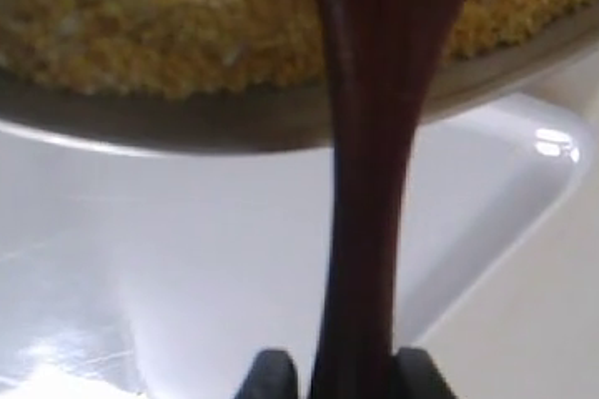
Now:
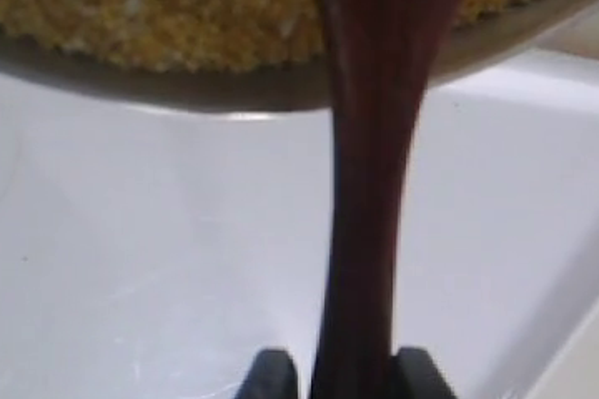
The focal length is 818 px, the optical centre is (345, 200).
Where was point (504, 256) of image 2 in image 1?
hidden
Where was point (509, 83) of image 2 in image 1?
hidden
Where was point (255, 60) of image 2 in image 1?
[191, 87]
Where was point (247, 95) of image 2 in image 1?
[181, 129]
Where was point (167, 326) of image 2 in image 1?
[25, 302]
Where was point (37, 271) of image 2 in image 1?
out of view
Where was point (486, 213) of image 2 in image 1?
hidden
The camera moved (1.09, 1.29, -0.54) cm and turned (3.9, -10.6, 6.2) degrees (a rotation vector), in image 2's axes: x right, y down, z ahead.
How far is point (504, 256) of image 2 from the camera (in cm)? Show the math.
In image 1: hidden, so can't triangulate
Depth ≈ 26.8 cm
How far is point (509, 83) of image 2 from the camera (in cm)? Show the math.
In image 1: hidden, so can't triangulate
Depth ≈ 21.7 cm
